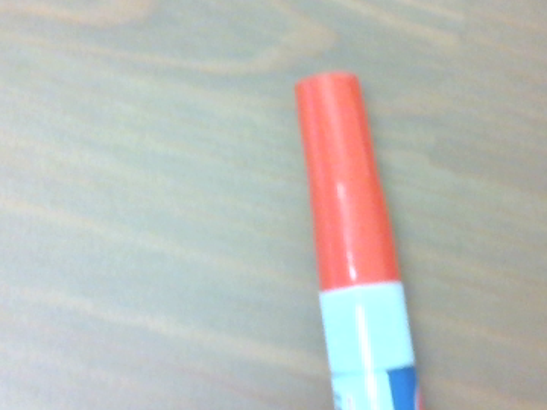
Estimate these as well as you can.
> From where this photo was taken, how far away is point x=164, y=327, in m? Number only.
0.18
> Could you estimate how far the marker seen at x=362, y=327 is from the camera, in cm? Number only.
17
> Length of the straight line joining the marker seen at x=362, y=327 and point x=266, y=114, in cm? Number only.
5
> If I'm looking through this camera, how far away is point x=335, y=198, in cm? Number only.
17
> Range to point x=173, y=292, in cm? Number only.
18
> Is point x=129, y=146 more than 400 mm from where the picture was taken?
No.
